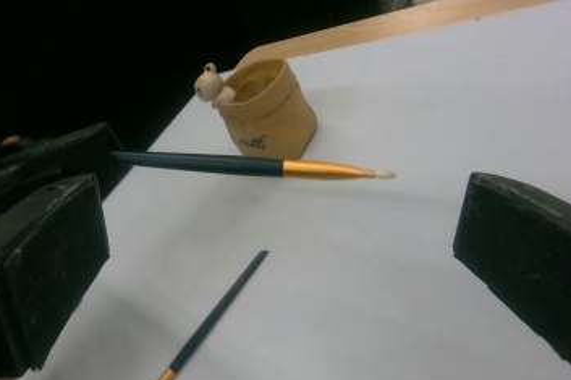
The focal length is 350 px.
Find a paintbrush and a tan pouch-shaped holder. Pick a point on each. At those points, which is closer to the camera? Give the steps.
Paintbrush: pixel (138, 157), depth ≈ 16.1 cm
Tan pouch-shaped holder: pixel (269, 115), depth ≈ 29.9 cm
Comparison: 16.1 < 29.9
Closer: paintbrush
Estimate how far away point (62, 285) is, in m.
0.070
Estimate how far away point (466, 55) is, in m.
0.302
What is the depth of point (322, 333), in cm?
21.0
